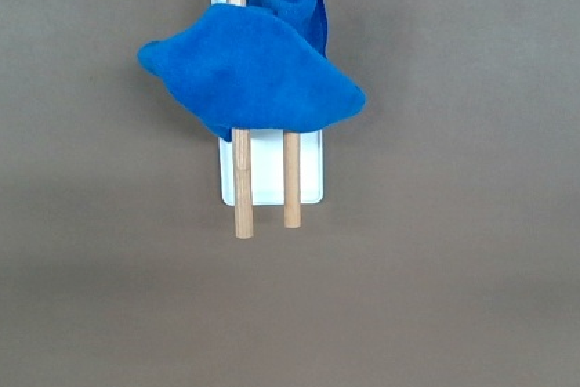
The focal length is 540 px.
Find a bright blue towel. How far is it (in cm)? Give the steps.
Location: (247, 67)
Opposite edges: (216, 5), (303, 131)
Size in the image = √((303 - 216)² + (131 - 5)²) = 153 px
Actual size ≈ 11.8 cm
Depth = focal length · actual size / size in the image = 540 · 11.8 / 153 = 41.6 cm
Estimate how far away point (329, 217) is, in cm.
57.6
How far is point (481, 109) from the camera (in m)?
0.554
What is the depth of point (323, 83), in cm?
44.1
